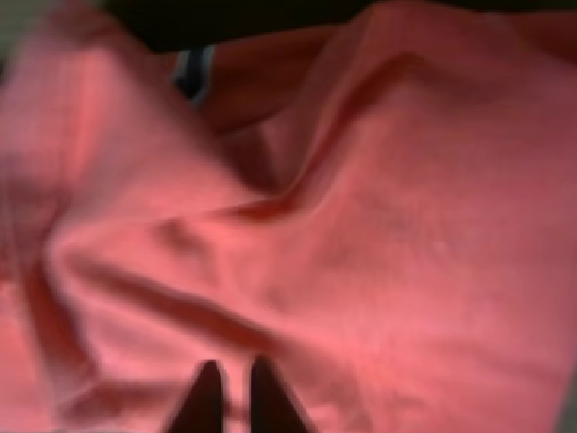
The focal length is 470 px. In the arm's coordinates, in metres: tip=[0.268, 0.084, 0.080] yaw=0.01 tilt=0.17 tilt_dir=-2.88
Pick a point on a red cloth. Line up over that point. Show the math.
Red cloth: at (340, 222)
Going straight down, the gripper lands at: (267, 241)
Offset right in the picture ≈ 0.022 m
Offset up in the picture ≈ 0.008 m
Picture right, in the arm's axes = (cos(yaw), sin(yaw)) = (cos(0.01), sin(0.01)) = (1.000, 0.010)
Picture up, in the arm's axes = (-sin(yaw), cos(yaw)) = (-0.010, 1.000)
Move = offset right × picture right + offset up × picture up = 0.022 × (1.000, 0.010) + 0.008 × (-0.010, 1.000) = (0.022, 0.008) m
Target = tip + move = (0.268, 0.084) + (0.022, 0.008) = (0.290, 0.092) m
Distance to move = √(0.022² + 0.008²) = 0.023 m
Lined up to begin with (within 0.02 m)? 0.023 ≥ 0.02, so no
